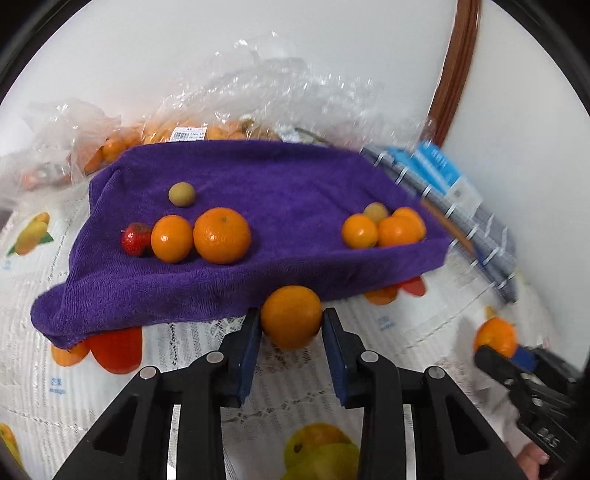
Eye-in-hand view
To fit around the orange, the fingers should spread 0.03 metres.
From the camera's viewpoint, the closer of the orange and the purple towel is the orange.
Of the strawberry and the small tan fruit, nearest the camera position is the strawberry.
